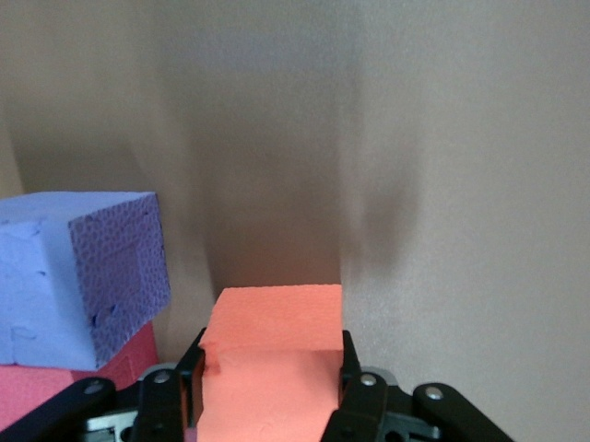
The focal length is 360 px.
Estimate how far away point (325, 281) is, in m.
0.18
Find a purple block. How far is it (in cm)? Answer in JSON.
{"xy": [85, 276], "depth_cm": 12.5}
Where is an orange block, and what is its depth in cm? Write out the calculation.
Location: (271, 343)
Edges: (206, 363), (341, 363)
Size in pixels = 341 − 206 = 135 px
True size ≈ 4.9 cm
Depth = focal length × true size ÷ size in pixels = 360 × 4.9 ÷ 135 = 13.1 cm
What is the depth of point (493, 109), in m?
0.15
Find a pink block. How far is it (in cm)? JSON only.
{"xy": [25, 386], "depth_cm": 13.6}
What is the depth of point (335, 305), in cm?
15.5
